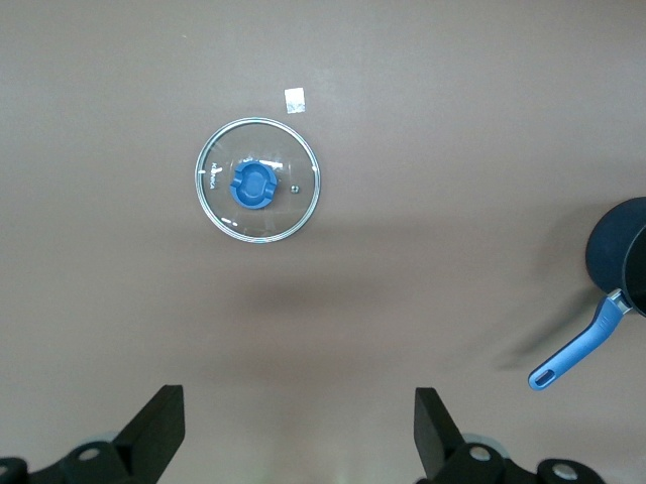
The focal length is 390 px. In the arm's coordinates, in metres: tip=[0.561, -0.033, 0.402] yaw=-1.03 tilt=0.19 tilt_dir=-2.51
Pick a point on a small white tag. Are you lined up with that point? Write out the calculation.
Small white tag: at (295, 96)
Spot straight below the gripper: (313, 213)
Offset right in the image: about -0.021 m
Offset up in the image: about 0.158 m
Image right, in the arm's axes = (cos(yaw), sin(yaw)) = (cos(-1.03), sin(-1.03)) = (0.515, -0.857)
Image up, in the arm's axes = (-sin(yaw), cos(yaw)) = (0.857, 0.515)
Move = offset right * image right + offset up * image up = -0.021 * (0.515, -0.857) + 0.158 * (0.857, 0.515) = (0.125, 0.099) m
New position = tip + move = (0.561, -0.033) + (0.125, 0.099) = (0.686, 0.066) m
Length of the move = sqrt(0.125^2 + 0.099^2) = 0.159 m
Lined up (within 0.02 m)? 0.159 >= 0.02, so no
